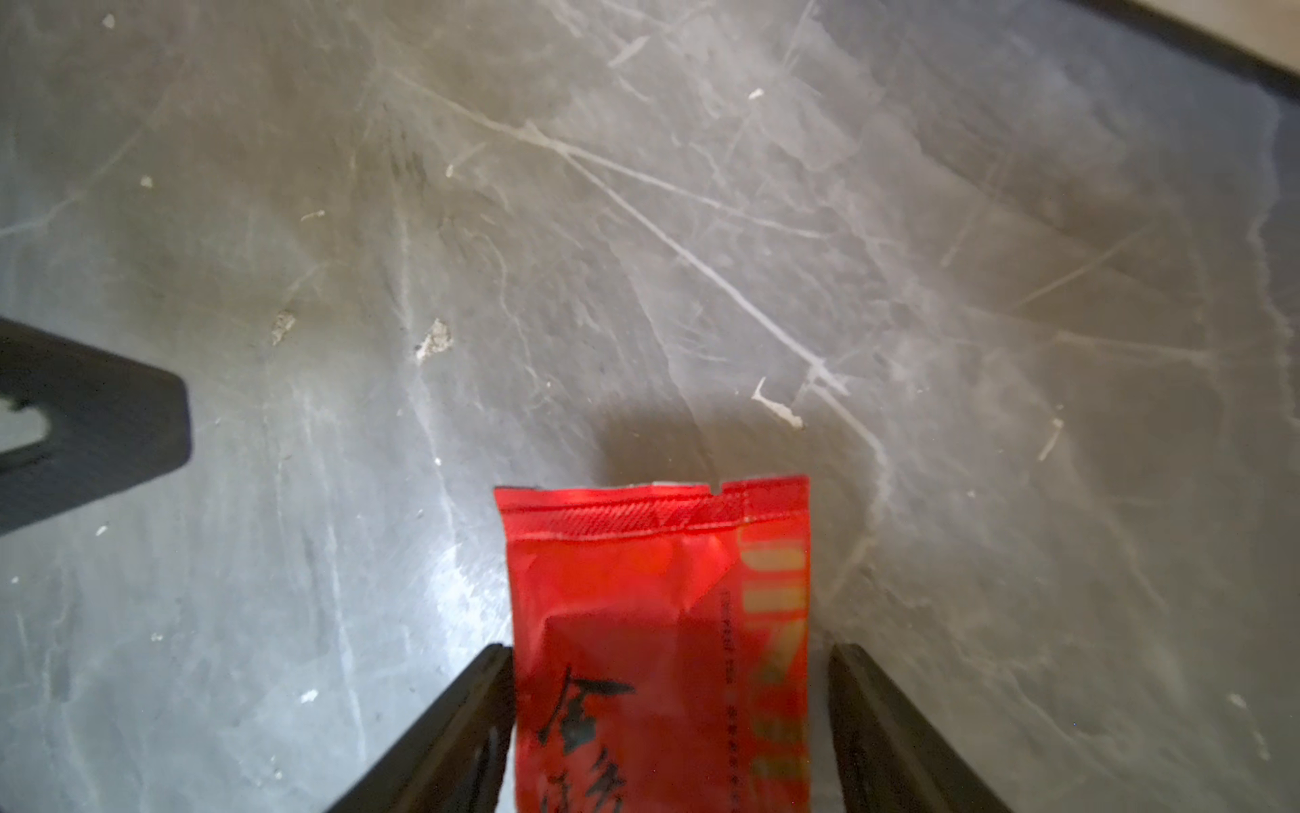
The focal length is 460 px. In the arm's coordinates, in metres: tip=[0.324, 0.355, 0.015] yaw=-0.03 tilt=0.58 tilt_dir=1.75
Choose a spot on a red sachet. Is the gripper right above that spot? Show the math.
Red sachet: pixel (657, 577)
Spot straight below the gripper: (666, 669)
Gap right in the picture ≈ 0.000 m
Gap up in the picture ≈ 0.021 m
Picture right, in the arm's axes = (cos(yaw), sin(yaw)) = (cos(-0.03), sin(-0.03)) = (1.000, -0.030)
Picture up, in the arm's axes = (-sin(yaw), cos(yaw)) = (0.030, 1.000)
Move = gap right × picture right + gap up × picture up = 0.000 × (1.000, -0.030) + 0.021 × (0.030, 1.000) = (0.001, 0.021) m
New position = tip + move = (0.324, 0.355) + (0.001, 0.021) = (0.325, 0.376) m
Distance to move = √(0.001² + 0.021²) = 0.021 m
Lined up (within 0.02 m)? 0.021 ≥ 0.02, so no
